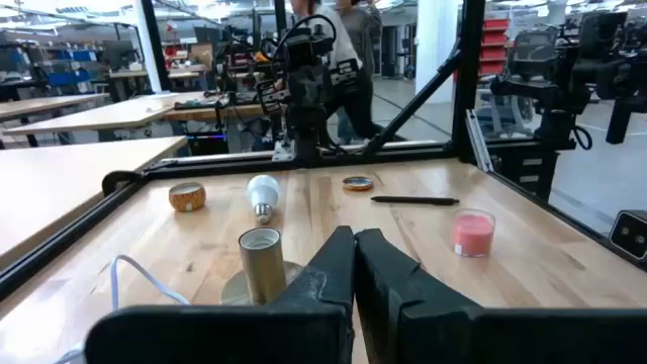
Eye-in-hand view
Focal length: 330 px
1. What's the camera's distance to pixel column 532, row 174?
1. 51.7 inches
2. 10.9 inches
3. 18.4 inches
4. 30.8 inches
4.
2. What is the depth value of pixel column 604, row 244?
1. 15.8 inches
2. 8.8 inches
1.
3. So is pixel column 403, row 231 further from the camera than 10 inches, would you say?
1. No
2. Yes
2.
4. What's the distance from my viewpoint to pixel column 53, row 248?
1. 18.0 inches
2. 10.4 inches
1.
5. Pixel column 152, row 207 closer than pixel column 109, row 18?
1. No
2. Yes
2.
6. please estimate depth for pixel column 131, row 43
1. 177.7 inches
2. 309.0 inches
1.
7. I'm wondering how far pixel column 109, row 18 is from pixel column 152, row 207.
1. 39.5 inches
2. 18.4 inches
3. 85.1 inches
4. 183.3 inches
4.
